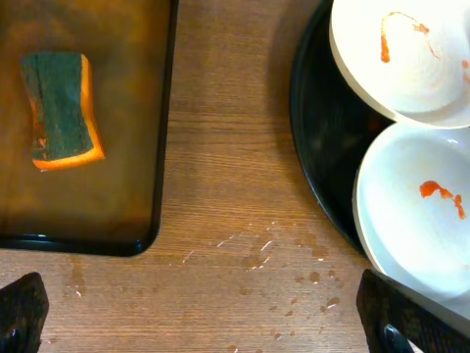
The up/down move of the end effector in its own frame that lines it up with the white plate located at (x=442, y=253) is 122mm down.
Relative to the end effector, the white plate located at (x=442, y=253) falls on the right.
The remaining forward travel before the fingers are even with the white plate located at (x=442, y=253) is 163mm.
